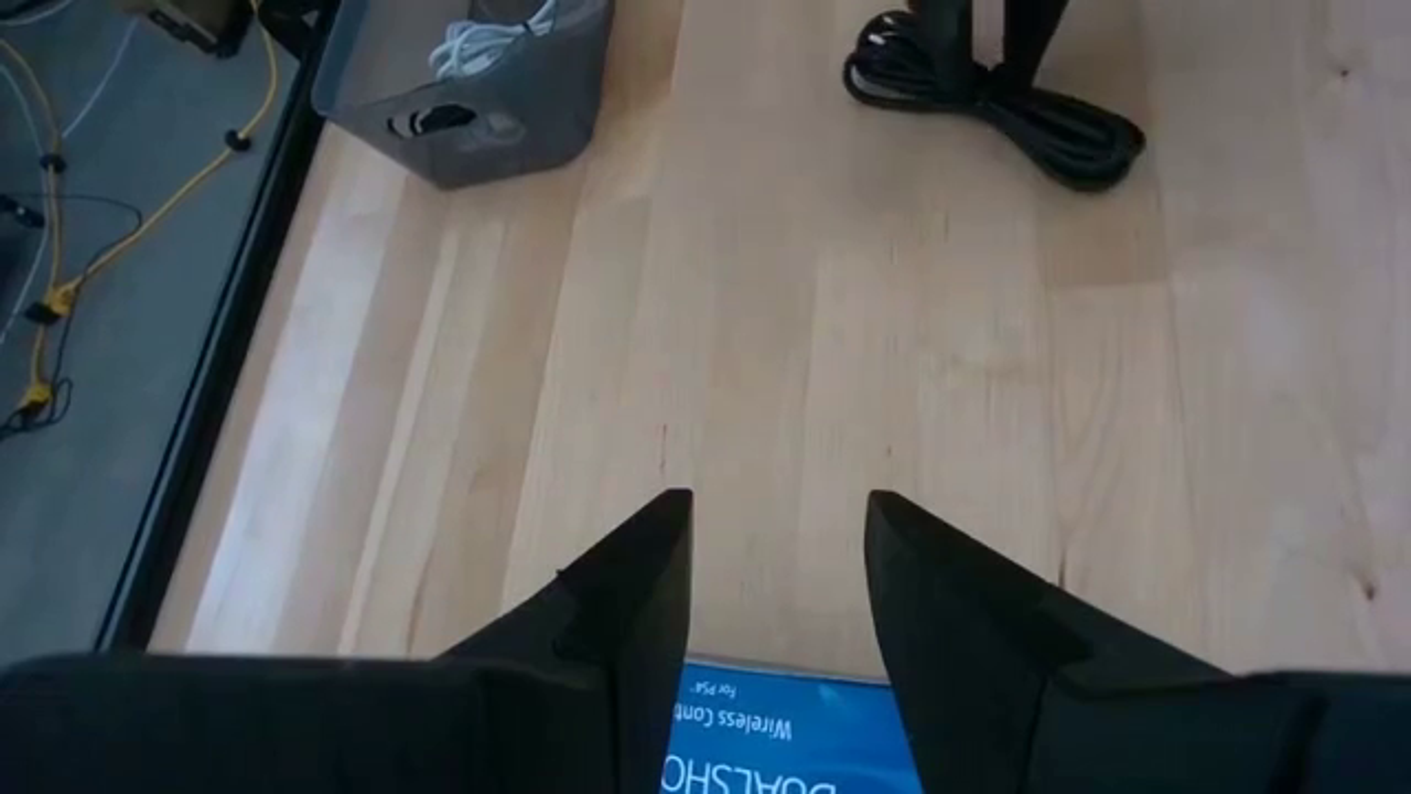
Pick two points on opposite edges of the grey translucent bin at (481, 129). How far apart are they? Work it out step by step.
Physical size: about 16.3 cm
Opposite edges: (314, 94), (600, 94)
Apparent size = 600 - 314 = 286 px
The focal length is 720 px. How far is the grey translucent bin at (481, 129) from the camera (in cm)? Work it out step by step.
Depth = focal length * physical size / apparent size = 720 * 16.3 / 286 = 41.0 cm
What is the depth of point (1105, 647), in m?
0.06
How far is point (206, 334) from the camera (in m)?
0.48
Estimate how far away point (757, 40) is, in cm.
40.9
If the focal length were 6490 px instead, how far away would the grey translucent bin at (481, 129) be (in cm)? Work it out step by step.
Depth = focal length * physical size / apparent size = 6490 * 16.3 / 286 = 369.9 cm
